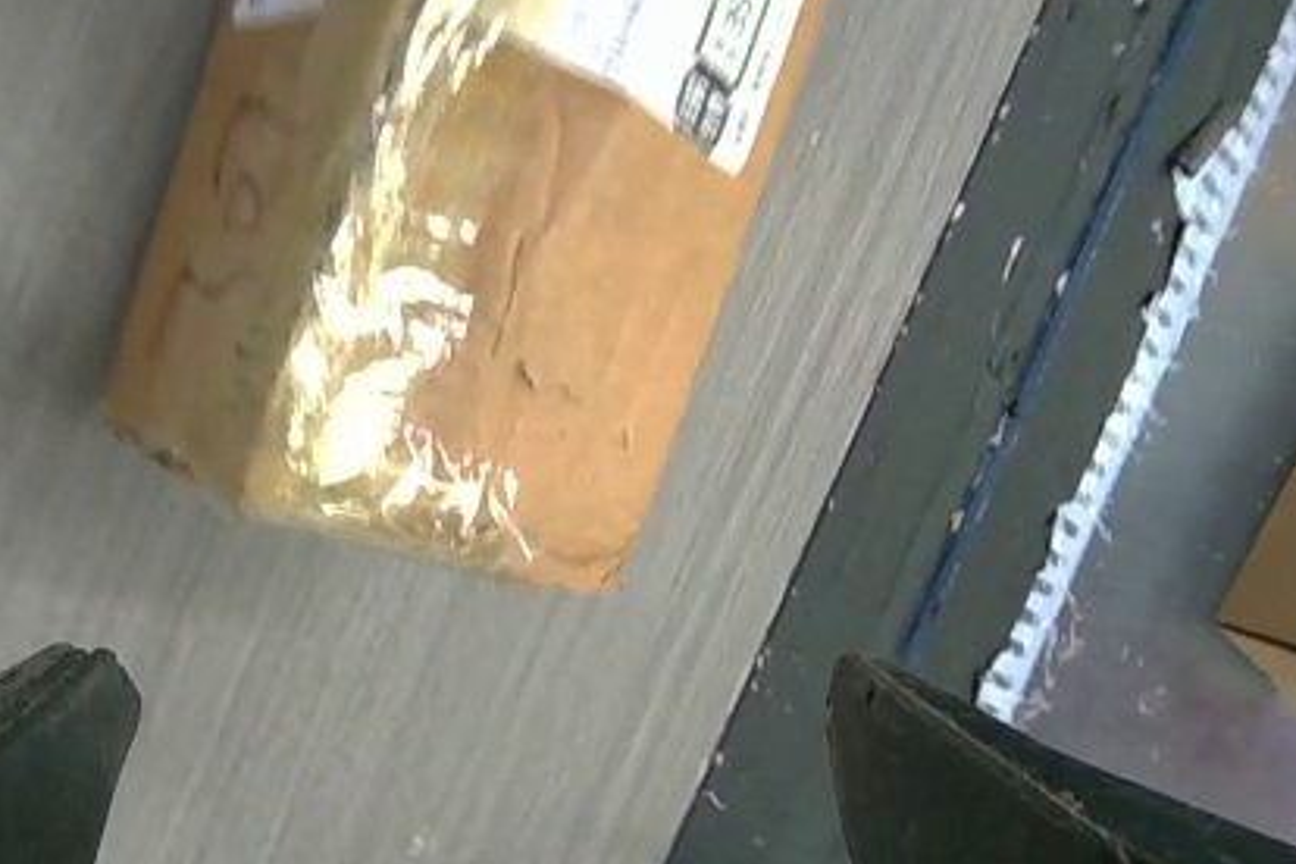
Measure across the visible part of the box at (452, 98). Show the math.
Real span ≈ 9.0 cm
Edge pixels: (228, 24), (756, 200)
Apparent span = sqrt((756 - 228)^2 + (200 - 24)^2) = 557 px
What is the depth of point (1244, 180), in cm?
40.8
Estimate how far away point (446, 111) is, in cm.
16.9
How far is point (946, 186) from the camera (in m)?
0.336
